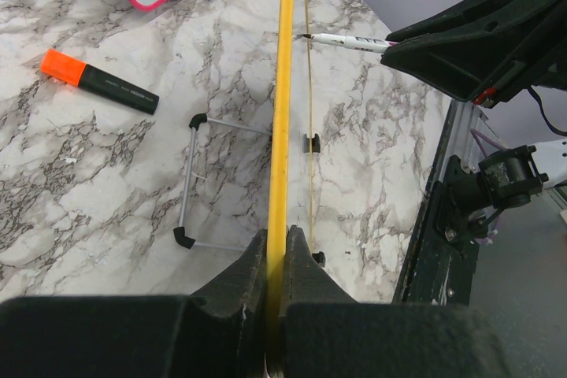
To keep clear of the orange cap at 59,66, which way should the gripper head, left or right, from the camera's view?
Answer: right
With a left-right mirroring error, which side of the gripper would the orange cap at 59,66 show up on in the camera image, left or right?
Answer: right
